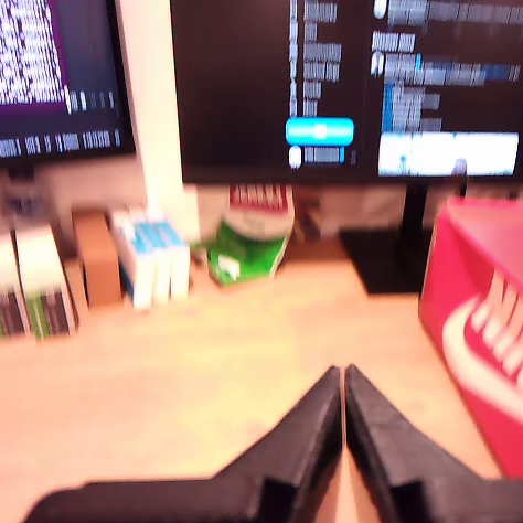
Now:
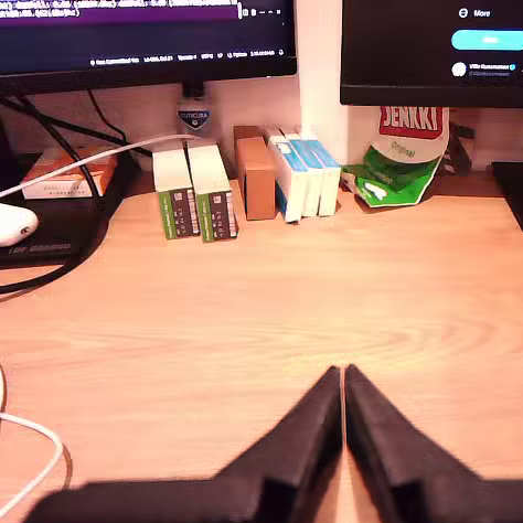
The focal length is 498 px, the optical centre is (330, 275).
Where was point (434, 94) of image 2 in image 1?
[276, 173]
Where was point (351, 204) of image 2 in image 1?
[205, 282]
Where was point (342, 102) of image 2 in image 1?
[186, 182]
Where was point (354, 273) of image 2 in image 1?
[210, 358]
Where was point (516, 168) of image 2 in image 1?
[360, 233]
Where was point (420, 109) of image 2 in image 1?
[266, 187]
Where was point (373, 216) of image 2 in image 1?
[228, 292]
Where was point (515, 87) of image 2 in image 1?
[348, 166]
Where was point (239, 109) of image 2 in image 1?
[78, 188]
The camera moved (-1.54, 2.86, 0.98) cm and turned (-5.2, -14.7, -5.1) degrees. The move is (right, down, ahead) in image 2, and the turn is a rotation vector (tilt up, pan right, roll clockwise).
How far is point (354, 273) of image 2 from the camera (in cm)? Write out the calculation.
In image 1: (210, 358)
Lens distortion: small
With the camera's turn undone = (210, 358) rotated by (5.2, 14.7, 5.1) degrees = (336, 305)
Shift in y = 305 - 273 = 32 px
Pixels from centre = 305 - 275 = 30 px
Depth = (focal length * move down - pixels from centre * move ahead) / shift = (498 * 2.86 - 30 * 0.98) / 32 = (1424.28 - 29.4) / 32 = 1394.88 / 32 = 43.6 cm
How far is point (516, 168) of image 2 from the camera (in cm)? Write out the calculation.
In image 1: (360, 233)
Lens distortion: small
With the camera's turn undone = (360, 233) rotated by (5.2, 14.7, 5.1) degrees = (500, 192)
Shift in y = 192 - 168 = 24 px
Pixels from centre = 192 - 275 = -83 px
Depth = (focal length * move down - pixels from centre * move ahead) / shift = (498 * 2.86 - (-83) * 0.98) / 24 = (1424.28 - (-81.34)) / 24 = 1505.62 / 24 = 62.7 cm
